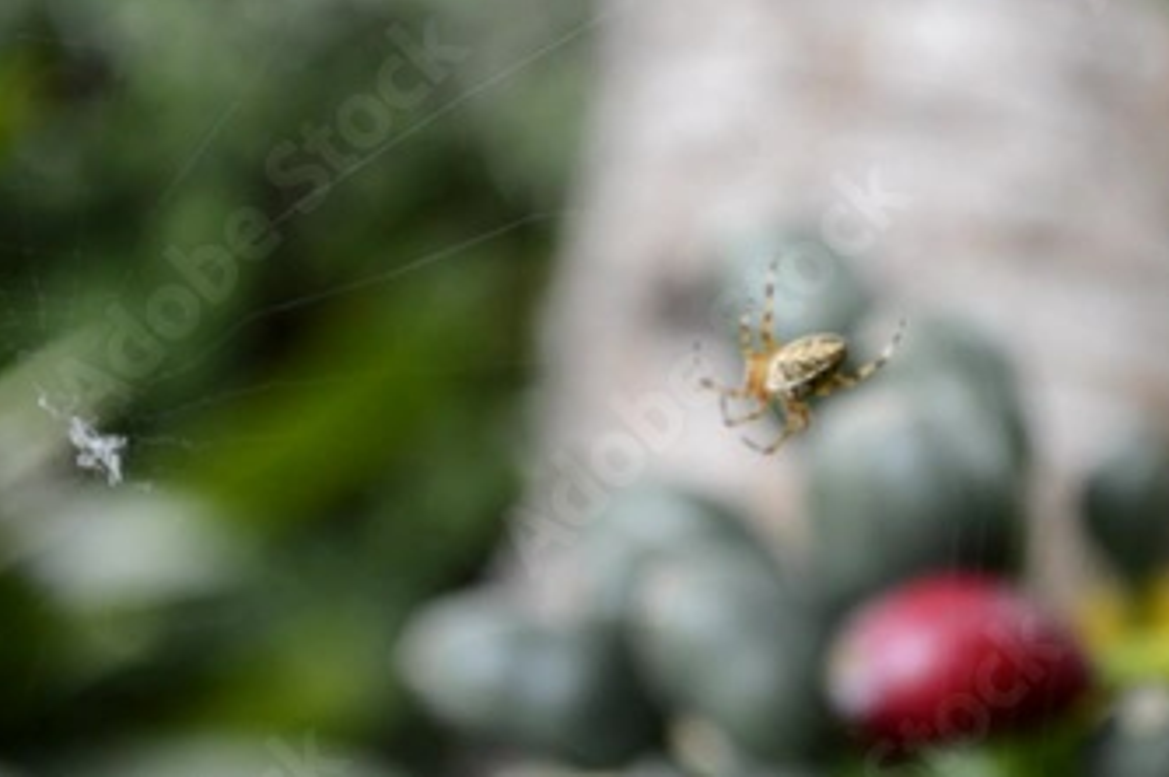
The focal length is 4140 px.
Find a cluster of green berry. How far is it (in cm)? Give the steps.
Location: (831, 617)
Edge pixels: (404, 666), (1160, 547)
Size in the image = sqrt((1160 - 404)^2 + (666 - 547)^2) = 765 px
Physical size ≈ 6.6 cm
Distance = focal length * physical size / size in the image = 4140 * 6.6 / 765 = 35.7 cm
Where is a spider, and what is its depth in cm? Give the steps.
Location: (789, 372)
Edge pixels: (719, 400), (901, 330)
Size in the image = sqrt((901 - 719)^2 + (400 - 330)^2) = 195 px
Physical size ≈ 1.6 cm
Distance = focal length * physical size / size in the image = 4140 * 1.6 / 195 = 34.0 cm
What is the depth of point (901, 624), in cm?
34.9
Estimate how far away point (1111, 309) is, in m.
0.552
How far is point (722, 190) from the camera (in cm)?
58.5
